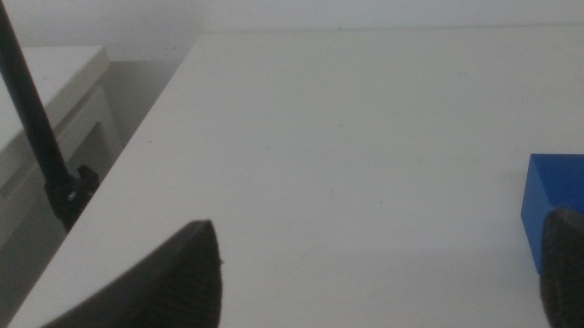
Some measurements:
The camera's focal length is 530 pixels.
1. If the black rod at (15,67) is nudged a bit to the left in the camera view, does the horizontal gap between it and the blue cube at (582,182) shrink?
no
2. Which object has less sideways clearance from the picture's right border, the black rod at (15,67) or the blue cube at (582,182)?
the blue cube
